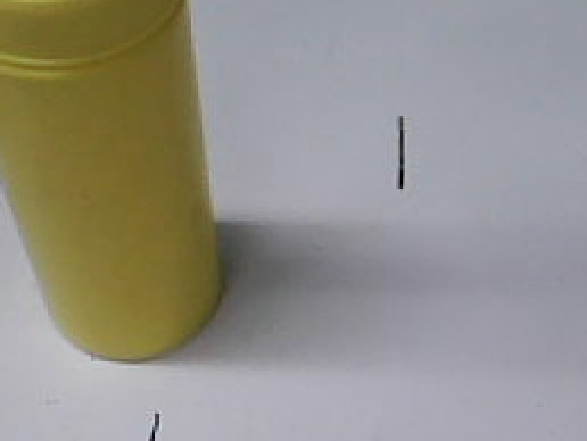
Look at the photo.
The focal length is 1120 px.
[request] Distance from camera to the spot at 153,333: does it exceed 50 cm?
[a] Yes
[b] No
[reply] [b]
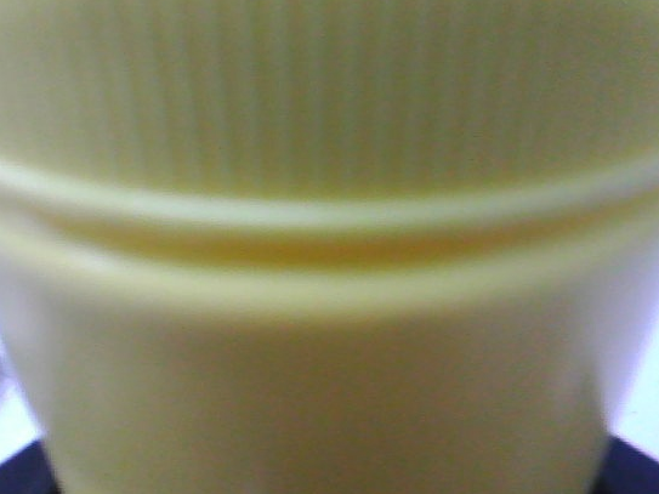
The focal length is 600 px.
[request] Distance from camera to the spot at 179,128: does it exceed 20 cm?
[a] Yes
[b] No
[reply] [b]
